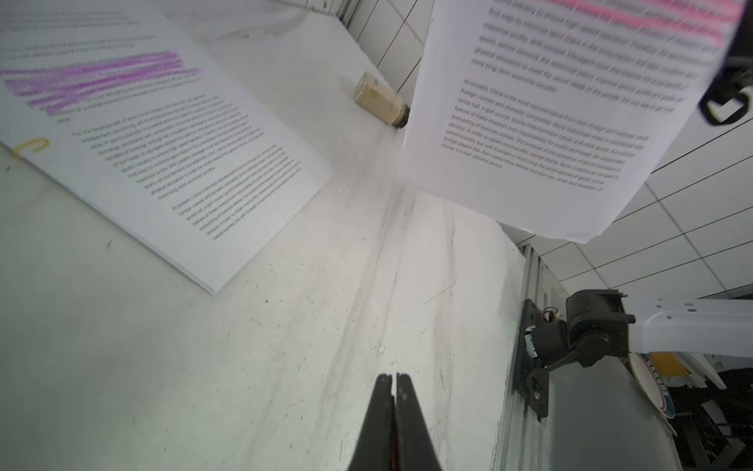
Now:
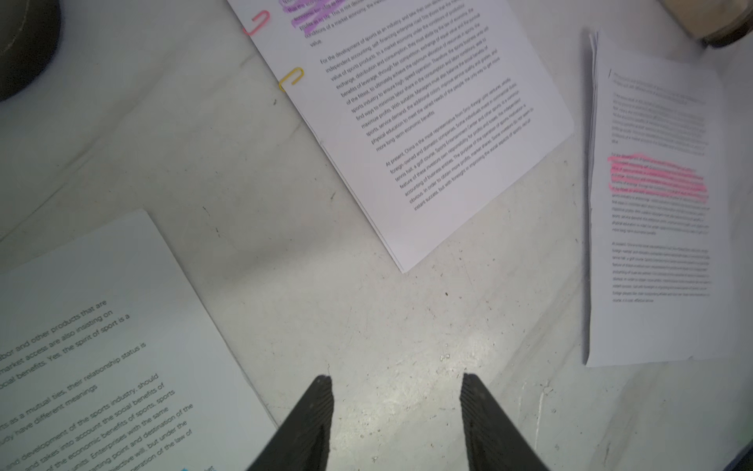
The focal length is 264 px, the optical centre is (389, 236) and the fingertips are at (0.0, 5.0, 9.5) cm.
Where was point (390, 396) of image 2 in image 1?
[227, 419]
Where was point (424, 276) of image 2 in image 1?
[238, 292]
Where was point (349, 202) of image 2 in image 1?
[133, 245]
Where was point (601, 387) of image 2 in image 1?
[418, 331]
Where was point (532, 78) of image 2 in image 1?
[293, 143]
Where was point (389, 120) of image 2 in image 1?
[167, 176]
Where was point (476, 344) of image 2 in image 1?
[308, 334]
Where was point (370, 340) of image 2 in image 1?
[189, 370]
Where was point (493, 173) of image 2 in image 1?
[282, 204]
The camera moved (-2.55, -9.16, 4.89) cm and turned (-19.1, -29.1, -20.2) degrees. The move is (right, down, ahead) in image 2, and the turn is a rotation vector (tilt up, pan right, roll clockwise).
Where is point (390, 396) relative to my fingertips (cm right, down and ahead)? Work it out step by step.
Match in image 1: (227, 419)
Lens distortion: small
Corrected for the turn = (227, 419) rotated by (19.1, 29.1, 20.2) degrees = (360, 264)
Shift in y = 264 - 396 = -132 px
Pixels from centre = 264 - 236 = 28 px
Depth = (focal length * move down - pixels from centre * move ahead) / shift = (264 * (-9.16) - 28 * 4.89) / (-132) = (-2418.24 - 136.92) / (-132) = -2555.16 / (-132) = 19.4 cm
Right of the camera: about 0.0 cm
Down from the camera: about 11.0 cm
Offset = (right, down, depth) - fingertips = (0.0, 11.0, 19.4) - (0.0, 5.0, 9.5) = (0.0, 6.0, 9.9) cm
Between the fingers? no
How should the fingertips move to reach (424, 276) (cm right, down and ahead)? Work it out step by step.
Match in image 1: (238, 292)
Lens distortion: small
Corrected for the turn = (238, 292) rotated by (19.1, 29.1, 20.2) degrees = (390, 175)
Shift in y = 175 - 276 = -101 px
Pixels from centre = 175 - 236 = -61 px
Depth = (focal length * move down - pixels from centre * move ahead) / shift = (264 * (-9.16) - (-61) * 4.89) / (-101) = (-2418.24 - (-298.29)) / (-101) = -2119.95 / (-101) = 21.0 cm
Right of the camera: about 2.7 cm
Down from the camera: about 3.0 cm
Offset = (right, down, depth) - fingertips = (2.7, 3.0, 21.0) - (0.0, 5.0, 9.5) = (2.7, -2.0, 11.5) cm
Between the fingers? no
